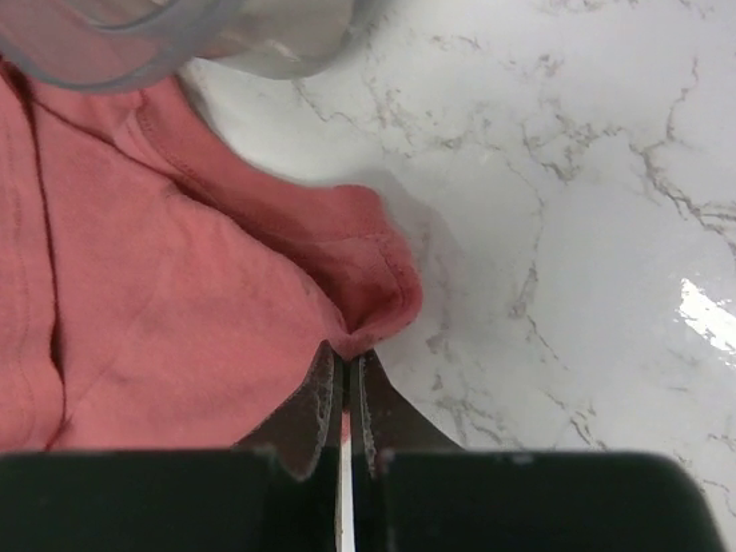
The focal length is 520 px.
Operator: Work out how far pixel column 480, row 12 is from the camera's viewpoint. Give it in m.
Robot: 0.156
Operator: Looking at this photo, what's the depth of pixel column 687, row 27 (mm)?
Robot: 135
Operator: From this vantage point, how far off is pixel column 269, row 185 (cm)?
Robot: 18.3
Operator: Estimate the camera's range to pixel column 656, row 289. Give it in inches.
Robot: 5.5
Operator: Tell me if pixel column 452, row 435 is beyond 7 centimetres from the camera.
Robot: Yes.
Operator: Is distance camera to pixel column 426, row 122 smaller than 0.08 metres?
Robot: No.
